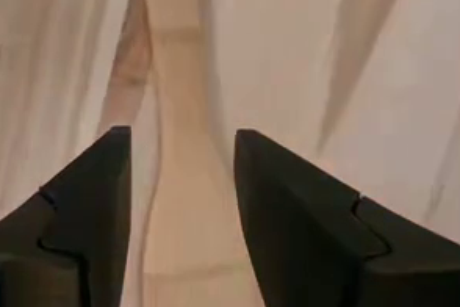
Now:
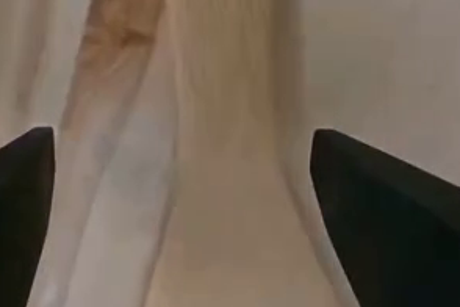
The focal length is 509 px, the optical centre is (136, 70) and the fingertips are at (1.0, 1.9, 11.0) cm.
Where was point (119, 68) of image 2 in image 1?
[128, 98]
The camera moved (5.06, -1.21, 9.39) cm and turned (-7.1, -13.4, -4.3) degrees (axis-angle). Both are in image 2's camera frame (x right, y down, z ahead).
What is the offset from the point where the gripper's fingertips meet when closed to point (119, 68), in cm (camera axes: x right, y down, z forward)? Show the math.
In image 1: (128, 98)
Lens distortion: small
With the camera's turn undone = (128, 98) rotated by (7.1, 13.4, 4.3) degrees = (249, 38)
Disparity in x = 249 - 119 = 130 px
Pixels from centre = 249 - 136 = 113 px
Depth = (focal length * move right - pixels from centre * move ahead) / disparity = (509 * 5.06 - 113 * 9.39) / 130 = (2575.54 - 1061.07) / 130 = 1514.47 / 130 = 11.6 cm
Right of the camera = (x - centre x) * depth / focal length = (119 - 136) * 11.6 / 509 = -0.4 cm
Down from the camera = (y - centre y) * depth / focal length = (68 - 70) * 11.6 / 509 = 0.0 cm
Offset = (right, down, depth) - fingertips = (-0.4, 0.0, 11.6) - (1.0, 1.9, 11.0) = (-1.4, -1.9, 0.6) cm
Would closing now pinch that exact spot? maybe
